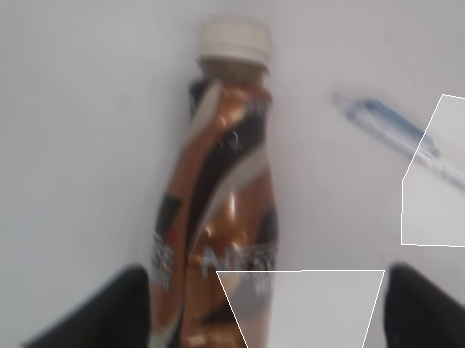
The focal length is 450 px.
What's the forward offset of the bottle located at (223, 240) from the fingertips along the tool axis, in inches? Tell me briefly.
Roughly 2.4 in ahead of the tips.
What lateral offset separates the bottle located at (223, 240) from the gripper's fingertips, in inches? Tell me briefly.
Should be 0.7 in to the left.
